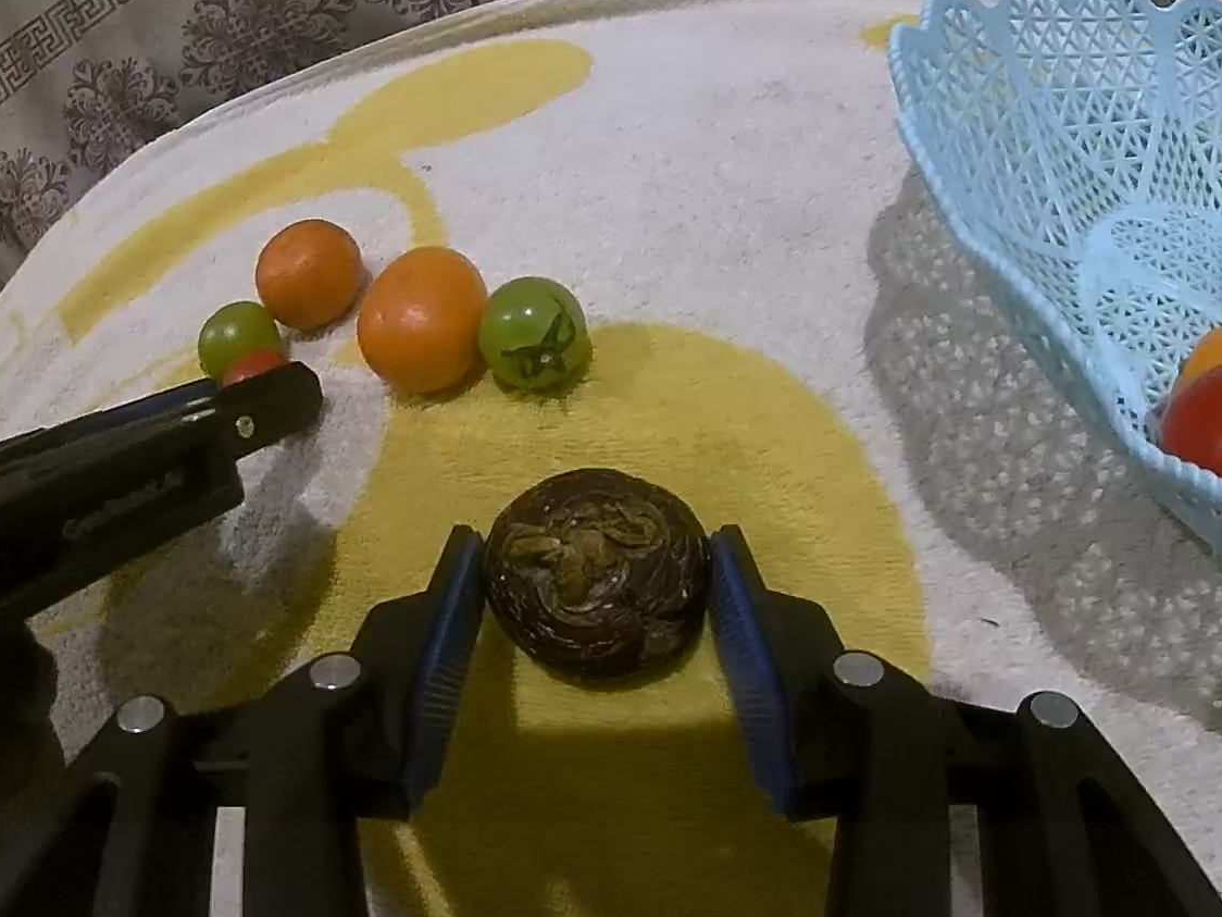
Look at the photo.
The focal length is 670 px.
First claim: the green fruit at 534,339 is nearer the camera than the dark wrinkled fruit at 595,566. Second claim: the dark wrinkled fruit at 595,566 is nearer the camera than the green fruit at 534,339. Which is true, the second claim or the first claim?
Options: the first claim | the second claim
=> the second claim
Suppose I flip the picture like a mirror. Where does the tomato at 238,330 land relative to the green fruit at 534,339: right or left?
Options: left | right
=> right
Which way would you flick the tomato at 238,330, right or left from the camera's view, to shrink its gap to the dark wrinkled fruit at 595,566?
Options: right | left
=> right
If this photo were flipped top to bottom, which half would the part of the blue basket at 1144,177 appear in, right or left?
Options: right | left
=> right
If the green fruit at 534,339 and the dark wrinkled fruit at 595,566 were slid sideways until both sat on one line of sight from the camera, which would be hidden behind the other, the dark wrinkled fruit at 595,566 or the green fruit at 534,339?
Options: the green fruit | the dark wrinkled fruit
=> the green fruit
